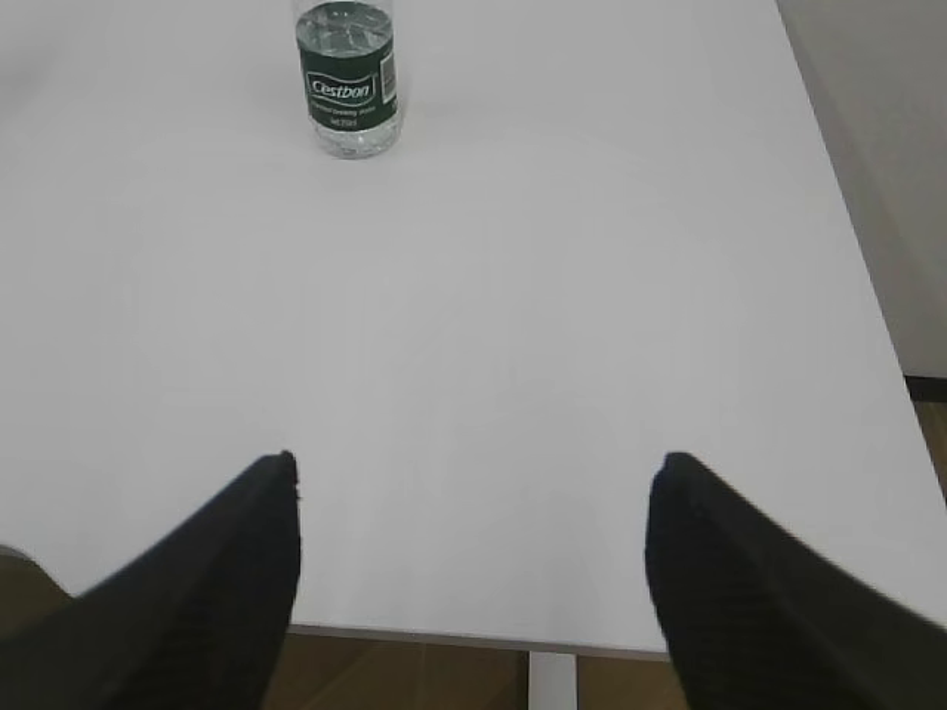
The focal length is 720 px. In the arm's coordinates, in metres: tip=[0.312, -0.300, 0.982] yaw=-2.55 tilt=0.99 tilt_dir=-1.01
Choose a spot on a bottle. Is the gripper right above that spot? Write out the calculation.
Bottle: at (346, 77)
Spot straight below the gripper: (443, 660)
Offset right in the picture ≈ -0.057 m
Offset up in the picture ≈ 0.307 m
Picture right, in the arm's axes = (cos(yaw), sin(yaw)) = (cos(-2.55), sin(-2.55)) = (-0.830, -0.558)
Picture up, in the arm's axes = (-sin(yaw), cos(yaw)) = (0.558, -0.830)
Move = offset right * picture right + offset up * picture up = -0.057 * (-0.830, -0.558) + 0.307 * (0.558, -0.830) = (0.219, -0.223) m
New position = tip + move = (0.312, -0.300) + (0.219, -0.223) = (0.531, -0.523) m
Distance to move = sqrt(0.219^2 + (-0.223)^2) = 0.313 m
Lined up (within 0.02 m)? 0.313 >= 0.02, so no
